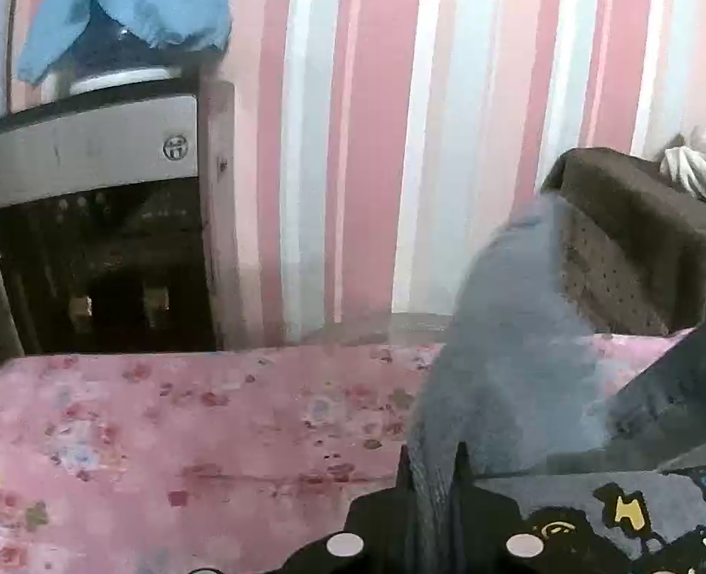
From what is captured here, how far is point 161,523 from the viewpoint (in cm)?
27.7

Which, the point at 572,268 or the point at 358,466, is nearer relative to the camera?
the point at 358,466

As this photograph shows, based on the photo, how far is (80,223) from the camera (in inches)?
21.43

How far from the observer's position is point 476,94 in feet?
2.703

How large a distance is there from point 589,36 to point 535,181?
358 mm

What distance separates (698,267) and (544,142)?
45.7 centimetres

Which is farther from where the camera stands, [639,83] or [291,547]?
[639,83]

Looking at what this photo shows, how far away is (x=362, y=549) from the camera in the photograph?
7.2cm

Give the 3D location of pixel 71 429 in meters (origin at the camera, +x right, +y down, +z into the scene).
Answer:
(-0.275, 0.122, 0.359)

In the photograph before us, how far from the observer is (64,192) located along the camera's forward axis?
51.6 cm

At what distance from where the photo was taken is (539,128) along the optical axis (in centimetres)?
85.8

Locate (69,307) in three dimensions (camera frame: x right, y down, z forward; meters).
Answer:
(-0.460, 0.016, 0.632)

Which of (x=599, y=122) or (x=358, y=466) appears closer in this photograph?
(x=358, y=466)

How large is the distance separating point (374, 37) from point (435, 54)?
0.395 ft

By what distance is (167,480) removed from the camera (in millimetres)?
316

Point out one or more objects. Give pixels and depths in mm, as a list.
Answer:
- grey appliance (175, 148): 521 mm
- pink bed (134, 464): 329 mm

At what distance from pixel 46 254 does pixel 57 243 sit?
0.101 feet

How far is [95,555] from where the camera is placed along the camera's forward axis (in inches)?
9.59
